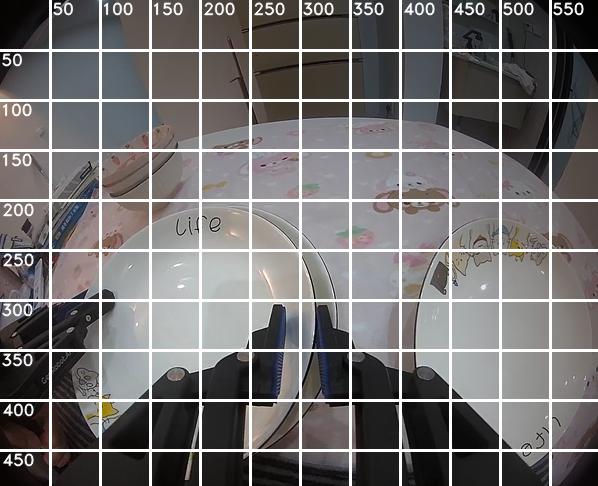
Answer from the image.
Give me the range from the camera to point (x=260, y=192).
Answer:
I'd estimate 24.8 cm.
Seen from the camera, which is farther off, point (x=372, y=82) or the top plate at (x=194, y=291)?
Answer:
Point (x=372, y=82) is farther.
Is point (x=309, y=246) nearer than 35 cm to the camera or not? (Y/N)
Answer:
Y
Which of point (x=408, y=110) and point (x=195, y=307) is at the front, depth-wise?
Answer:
It's point (x=195, y=307).
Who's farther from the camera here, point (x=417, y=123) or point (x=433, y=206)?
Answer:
Point (x=417, y=123) is further.
